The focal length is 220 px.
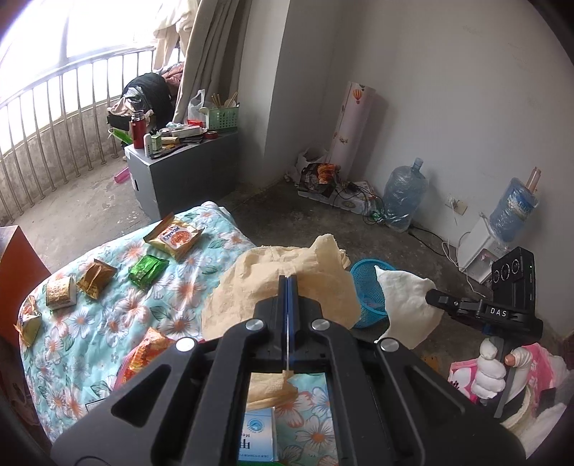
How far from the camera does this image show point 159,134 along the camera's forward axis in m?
0.932

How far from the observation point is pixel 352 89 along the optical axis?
1.131 metres

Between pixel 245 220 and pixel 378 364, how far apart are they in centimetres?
120.4

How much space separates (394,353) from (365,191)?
5.004 feet

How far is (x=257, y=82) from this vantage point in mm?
1058

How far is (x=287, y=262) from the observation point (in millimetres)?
138

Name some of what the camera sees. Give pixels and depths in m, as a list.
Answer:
- tan paper sheet (257, 277): 0.132 m
- smaller white tissue (407, 308): 0.210 m

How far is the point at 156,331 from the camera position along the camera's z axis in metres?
0.252

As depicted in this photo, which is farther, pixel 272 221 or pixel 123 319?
pixel 272 221

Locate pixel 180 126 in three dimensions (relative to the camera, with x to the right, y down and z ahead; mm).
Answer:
(-566, -532, 967)

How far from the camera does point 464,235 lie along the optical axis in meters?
1.308

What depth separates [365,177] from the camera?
161.0 cm

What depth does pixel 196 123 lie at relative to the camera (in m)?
1.051

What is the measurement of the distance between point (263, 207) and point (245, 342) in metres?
1.292

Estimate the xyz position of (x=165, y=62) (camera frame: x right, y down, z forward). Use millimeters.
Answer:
(-1097, -1476, 1319)

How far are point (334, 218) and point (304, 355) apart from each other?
134.9 cm

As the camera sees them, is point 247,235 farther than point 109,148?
No

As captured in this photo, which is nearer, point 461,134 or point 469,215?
point 461,134
